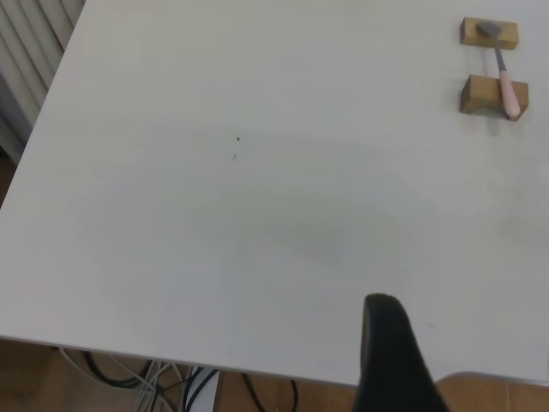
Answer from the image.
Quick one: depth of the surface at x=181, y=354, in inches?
18.2 inches
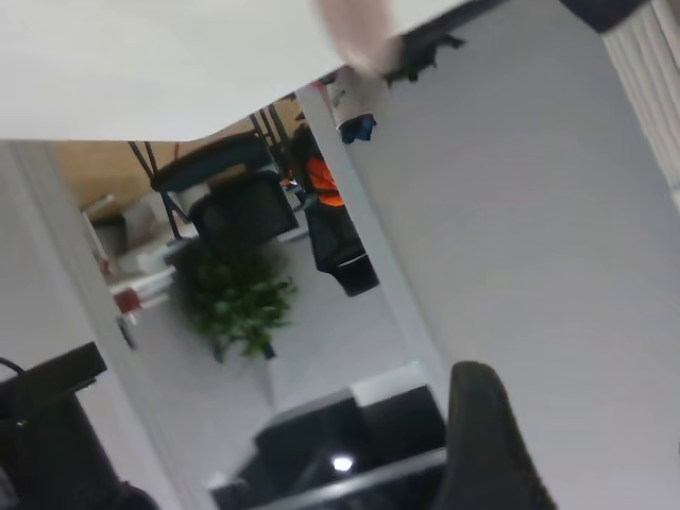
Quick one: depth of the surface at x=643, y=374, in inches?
63.3 inches
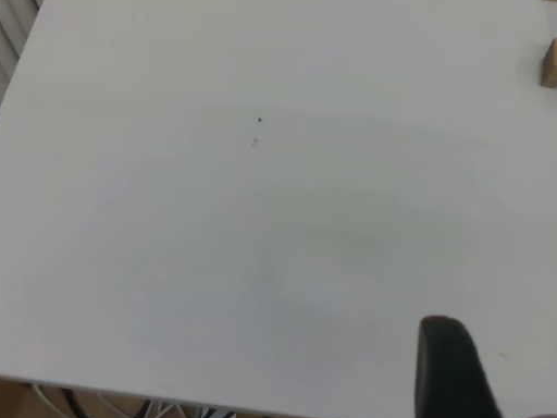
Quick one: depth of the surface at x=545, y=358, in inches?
18.3 inches
